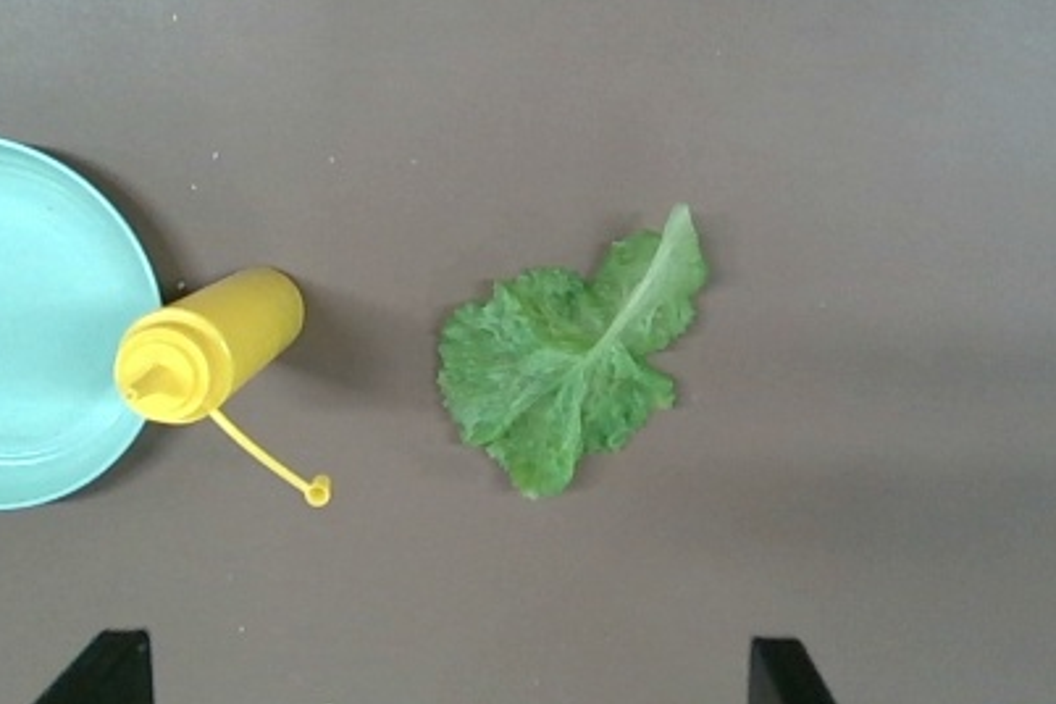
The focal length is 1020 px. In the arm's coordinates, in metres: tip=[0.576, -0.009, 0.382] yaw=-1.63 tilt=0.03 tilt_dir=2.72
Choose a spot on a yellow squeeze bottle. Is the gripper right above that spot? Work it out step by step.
Yellow squeeze bottle: pixel (190, 353)
Spot straight below the gripper: (505, 307)
Gap right in the image ≈ -0.120 m
Gap up in the image ≈ 0.004 m
Image right, in the arm's axes = (cos(yaw), sin(yaw)) = (cos(-1.63), sin(-1.63)) = (-0.059, -0.998)
Image up, in the arm's axes = (-sin(yaw), cos(yaw)) = (0.998, -0.059)
Move = gap right * image right + gap up * image up = -0.120 * (-0.059, -0.998) + 0.004 * (0.998, -0.059) = (0.011, 0.120) m
Target = tip + move = (0.576, -0.009) + (0.011, 0.120) = (0.587, 0.111) m
Length of the move = sqrt(0.011^2 + 0.120^2) = 0.121 m
Lined up (within 0.02 m)? 0.121 >= 0.02, so no
